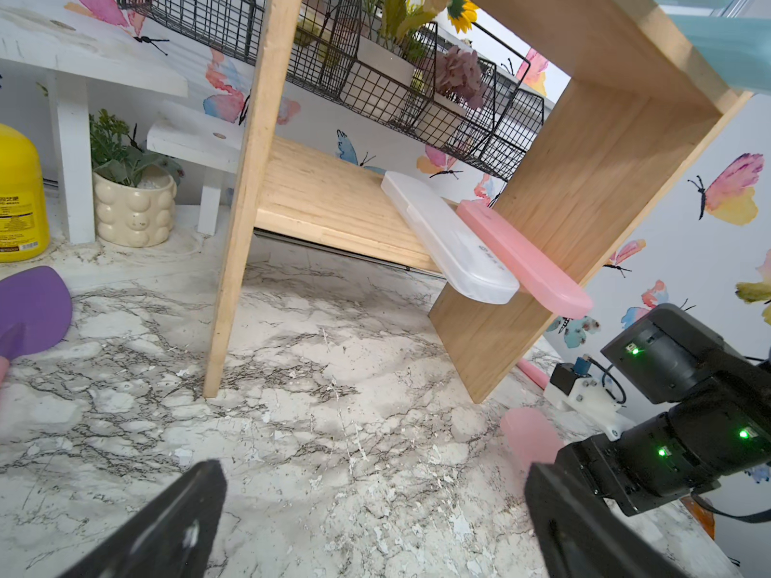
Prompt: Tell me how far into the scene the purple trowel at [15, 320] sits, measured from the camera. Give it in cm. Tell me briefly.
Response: 30.6cm from the camera.

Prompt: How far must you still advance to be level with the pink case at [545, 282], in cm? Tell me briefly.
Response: Estimated 23.4cm.

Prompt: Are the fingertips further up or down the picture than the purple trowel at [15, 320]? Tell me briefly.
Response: In the picture, the fingertips appear further down.

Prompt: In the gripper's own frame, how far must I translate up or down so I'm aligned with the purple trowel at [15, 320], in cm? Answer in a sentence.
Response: The gripper should go 7.0cm down.

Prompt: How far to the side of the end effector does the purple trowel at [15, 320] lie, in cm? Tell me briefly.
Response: 34.0cm left, more or less.

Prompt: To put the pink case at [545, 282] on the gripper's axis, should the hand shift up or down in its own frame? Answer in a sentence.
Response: The gripper should go down.

